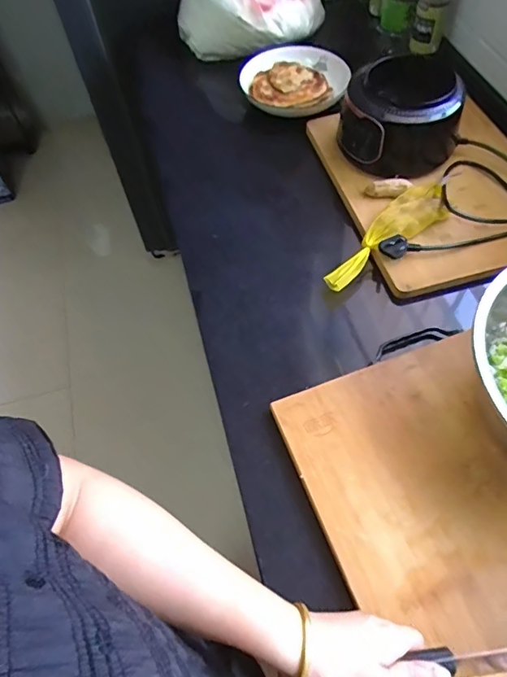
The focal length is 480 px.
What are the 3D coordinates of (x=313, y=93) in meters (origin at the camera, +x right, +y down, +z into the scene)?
(0.104, -0.425, 0.832)

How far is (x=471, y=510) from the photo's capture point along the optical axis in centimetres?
48.0

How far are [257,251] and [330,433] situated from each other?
10.62 inches

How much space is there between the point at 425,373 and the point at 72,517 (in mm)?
410

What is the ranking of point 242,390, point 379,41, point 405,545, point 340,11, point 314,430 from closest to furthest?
point 405,545 → point 314,430 → point 242,390 → point 379,41 → point 340,11

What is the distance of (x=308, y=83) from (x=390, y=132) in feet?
0.73

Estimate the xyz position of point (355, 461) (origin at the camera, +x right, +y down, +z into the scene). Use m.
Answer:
(0.109, 0.131, 0.509)

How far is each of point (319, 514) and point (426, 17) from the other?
862mm

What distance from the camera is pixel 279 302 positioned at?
645 millimetres

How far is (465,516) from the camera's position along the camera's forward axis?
47.8cm

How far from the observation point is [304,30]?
96.2 cm

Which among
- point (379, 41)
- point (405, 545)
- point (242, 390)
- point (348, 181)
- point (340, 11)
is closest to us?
point (405, 545)

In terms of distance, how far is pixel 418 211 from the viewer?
673mm

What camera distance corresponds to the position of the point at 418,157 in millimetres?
750

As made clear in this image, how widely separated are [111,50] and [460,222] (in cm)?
86.3

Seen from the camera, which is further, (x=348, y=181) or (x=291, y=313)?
(x=348, y=181)

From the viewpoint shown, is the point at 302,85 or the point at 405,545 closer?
the point at 405,545

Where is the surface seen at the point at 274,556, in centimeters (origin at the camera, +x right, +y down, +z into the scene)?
(2.1, 22.2, 48.6)

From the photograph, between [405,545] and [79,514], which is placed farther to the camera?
[405,545]

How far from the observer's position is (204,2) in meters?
0.91

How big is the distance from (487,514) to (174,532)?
1.059ft

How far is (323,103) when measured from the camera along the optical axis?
836 millimetres

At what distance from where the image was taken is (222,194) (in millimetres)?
759
